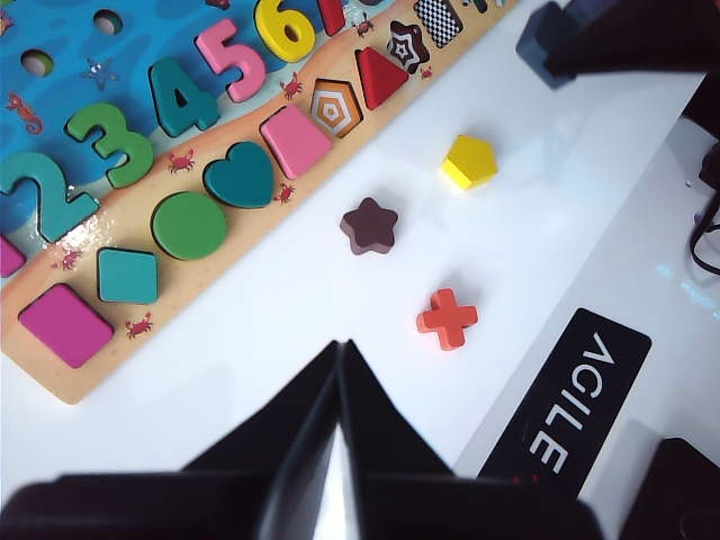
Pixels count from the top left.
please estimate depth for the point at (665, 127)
About 409mm

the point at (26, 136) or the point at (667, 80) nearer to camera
The point at (26, 136)

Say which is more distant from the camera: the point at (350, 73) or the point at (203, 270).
The point at (350, 73)

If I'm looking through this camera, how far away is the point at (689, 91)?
About 433mm

